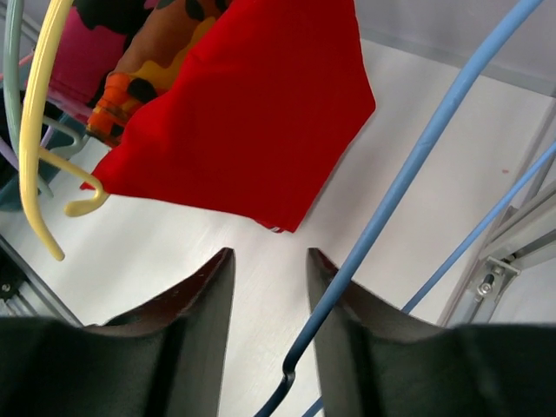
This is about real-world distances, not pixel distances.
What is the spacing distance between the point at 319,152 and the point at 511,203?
0.258 m

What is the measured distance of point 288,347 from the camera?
48.8 centimetres

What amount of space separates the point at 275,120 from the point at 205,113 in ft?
0.278

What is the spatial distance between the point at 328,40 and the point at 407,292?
335 millimetres

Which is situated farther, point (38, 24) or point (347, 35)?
point (38, 24)

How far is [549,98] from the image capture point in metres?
0.496

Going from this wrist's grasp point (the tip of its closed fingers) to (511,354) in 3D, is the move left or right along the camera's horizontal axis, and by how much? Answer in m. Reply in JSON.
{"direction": "right", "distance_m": 0.026}

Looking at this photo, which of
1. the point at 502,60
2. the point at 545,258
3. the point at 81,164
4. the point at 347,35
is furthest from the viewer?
the point at 81,164

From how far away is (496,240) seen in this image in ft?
1.286

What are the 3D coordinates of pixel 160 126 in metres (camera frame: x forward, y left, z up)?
(0.244, 0.084, 0.061)

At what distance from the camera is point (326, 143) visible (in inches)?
16.86

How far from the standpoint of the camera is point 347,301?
0.302 feet

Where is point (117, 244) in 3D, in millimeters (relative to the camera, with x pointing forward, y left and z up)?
(626, 296, -61)

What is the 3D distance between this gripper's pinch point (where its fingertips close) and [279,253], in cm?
38.8

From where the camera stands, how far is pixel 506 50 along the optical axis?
507mm

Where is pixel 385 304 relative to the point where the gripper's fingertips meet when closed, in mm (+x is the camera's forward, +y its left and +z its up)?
(-58, -32, -5)

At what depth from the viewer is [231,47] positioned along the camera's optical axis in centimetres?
26.3

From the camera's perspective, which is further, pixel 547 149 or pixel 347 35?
pixel 547 149

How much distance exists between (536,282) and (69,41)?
0.591m

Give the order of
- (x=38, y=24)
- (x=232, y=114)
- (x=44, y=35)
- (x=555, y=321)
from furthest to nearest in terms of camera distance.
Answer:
1. (x=38, y=24)
2. (x=555, y=321)
3. (x=232, y=114)
4. (x=44, y=35)

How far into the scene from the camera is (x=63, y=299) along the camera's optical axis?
623mm

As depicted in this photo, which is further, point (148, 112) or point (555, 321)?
point (555, 321)

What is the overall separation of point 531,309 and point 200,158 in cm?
44.2

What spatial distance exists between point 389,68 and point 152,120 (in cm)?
47.7

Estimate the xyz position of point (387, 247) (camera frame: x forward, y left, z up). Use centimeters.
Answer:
(49.3, -15.8, -5.2)

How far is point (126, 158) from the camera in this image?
0.238 meters

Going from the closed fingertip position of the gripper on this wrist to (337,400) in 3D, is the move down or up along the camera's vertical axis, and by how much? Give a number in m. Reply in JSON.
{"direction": "down", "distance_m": 0.029}
